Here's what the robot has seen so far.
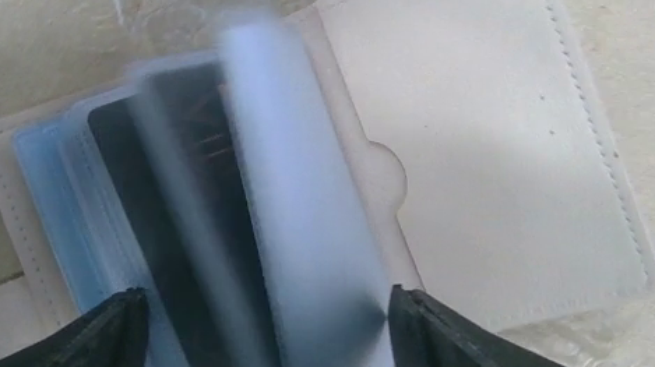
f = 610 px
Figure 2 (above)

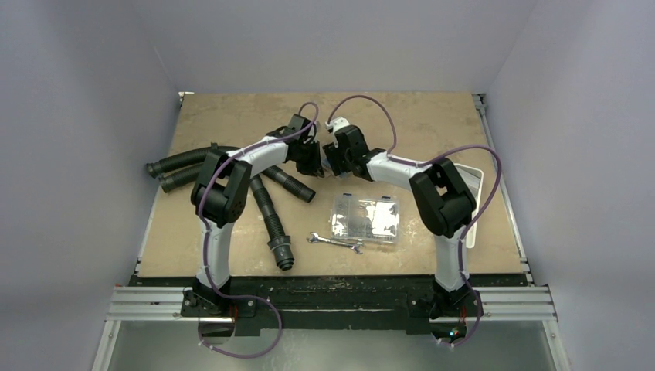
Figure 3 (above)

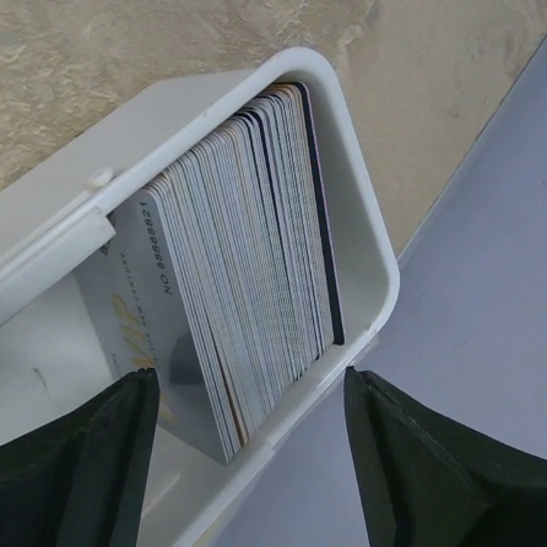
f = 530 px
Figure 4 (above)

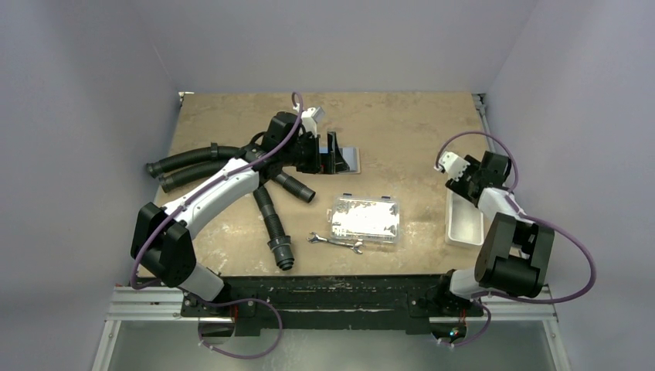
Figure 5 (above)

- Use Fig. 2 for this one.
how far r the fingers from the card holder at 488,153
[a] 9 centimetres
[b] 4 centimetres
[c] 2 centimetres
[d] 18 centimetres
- a
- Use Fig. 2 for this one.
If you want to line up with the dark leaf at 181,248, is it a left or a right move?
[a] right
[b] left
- b
